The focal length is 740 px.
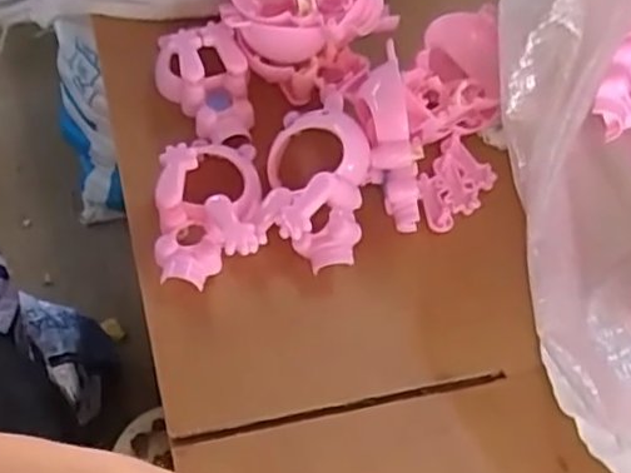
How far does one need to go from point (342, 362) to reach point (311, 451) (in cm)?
5.0

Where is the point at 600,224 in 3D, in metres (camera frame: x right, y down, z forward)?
(0.146, -0.005, 0.408)

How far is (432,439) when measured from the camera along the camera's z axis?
368 mm

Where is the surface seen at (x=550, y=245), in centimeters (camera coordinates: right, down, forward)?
(10.8, 0.5, 36.3)

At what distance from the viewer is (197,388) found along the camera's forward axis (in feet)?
1.211

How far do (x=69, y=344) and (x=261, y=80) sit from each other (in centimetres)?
35.8

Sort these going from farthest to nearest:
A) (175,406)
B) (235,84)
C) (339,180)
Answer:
(235,84) → (339,180) → (175,406)

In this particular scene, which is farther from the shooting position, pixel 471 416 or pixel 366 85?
pixel 366 85

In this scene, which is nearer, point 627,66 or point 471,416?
point 471,416

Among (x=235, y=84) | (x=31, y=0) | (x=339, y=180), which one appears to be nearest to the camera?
(x=339, y=180)

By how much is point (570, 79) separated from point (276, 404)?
0.212 m

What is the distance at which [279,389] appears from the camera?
0.373 m

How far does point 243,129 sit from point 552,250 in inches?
7.49

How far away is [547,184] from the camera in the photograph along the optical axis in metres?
0.369

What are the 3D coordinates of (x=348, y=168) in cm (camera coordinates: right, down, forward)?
(1.7, -3.7, 41.8)

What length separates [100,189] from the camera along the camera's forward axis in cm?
92.3

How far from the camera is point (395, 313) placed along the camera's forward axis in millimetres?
407

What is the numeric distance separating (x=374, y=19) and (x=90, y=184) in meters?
0.590

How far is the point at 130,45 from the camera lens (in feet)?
1.662

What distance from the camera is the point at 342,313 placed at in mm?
404

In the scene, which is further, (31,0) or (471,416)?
(31,0)

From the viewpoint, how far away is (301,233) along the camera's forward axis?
39.1 centimetres

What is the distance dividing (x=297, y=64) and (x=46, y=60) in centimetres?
74.3
